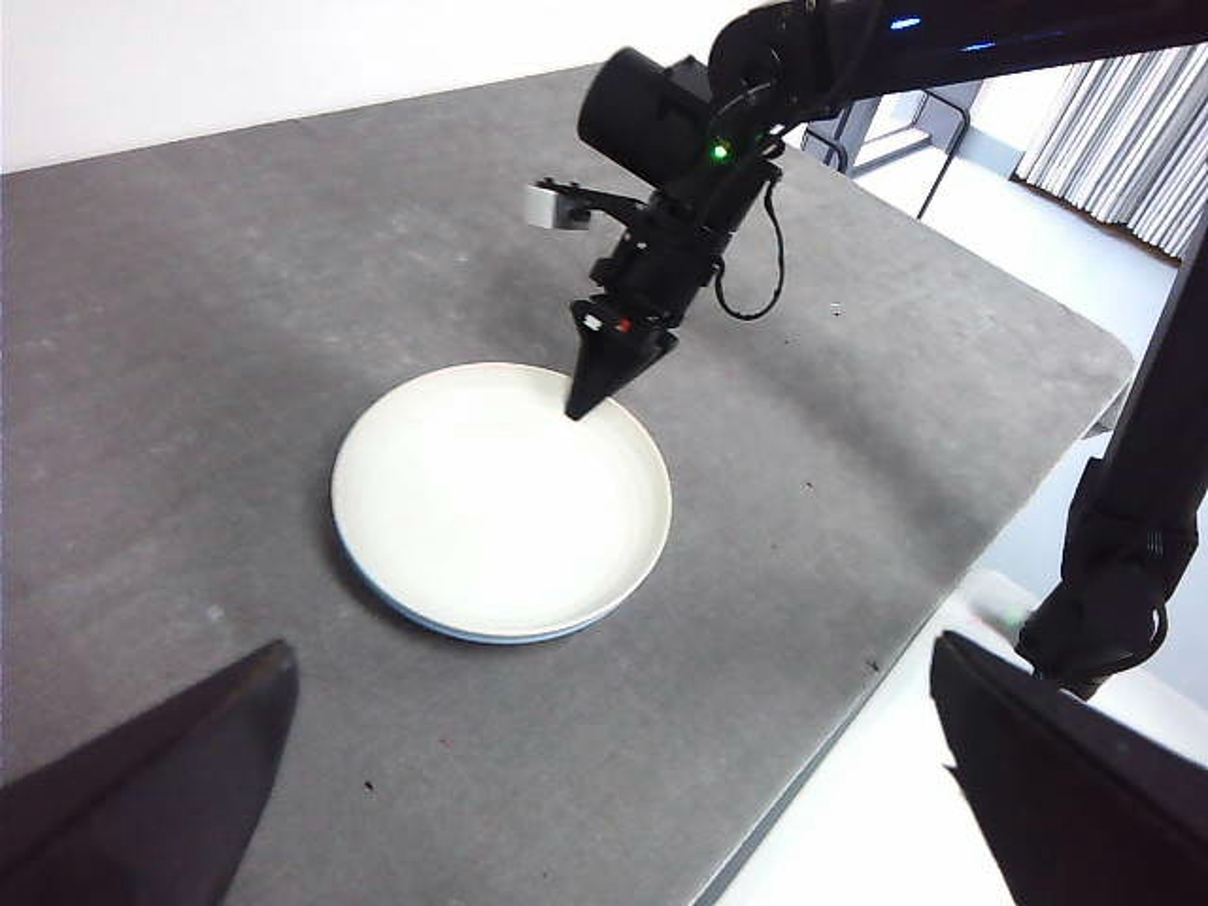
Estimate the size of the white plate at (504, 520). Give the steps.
Actual size ≈ 21.9 cm
Edges: (333, 503), (671, 503)
Size in pixels = 671 - 333 = 338 px
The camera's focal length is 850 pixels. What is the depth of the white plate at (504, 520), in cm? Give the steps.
Distance from the camera = focal length * actual size / size in pixels = 850 * 21.9 / 338 = 55.1 cm
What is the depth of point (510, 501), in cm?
56.9
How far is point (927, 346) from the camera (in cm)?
85.3
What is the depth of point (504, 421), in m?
0.611
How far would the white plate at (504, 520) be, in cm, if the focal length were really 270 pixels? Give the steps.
Distance from the camera = focal length * actual size / size in pixels = 270 * 21.9 / 338 = 17.5 cm
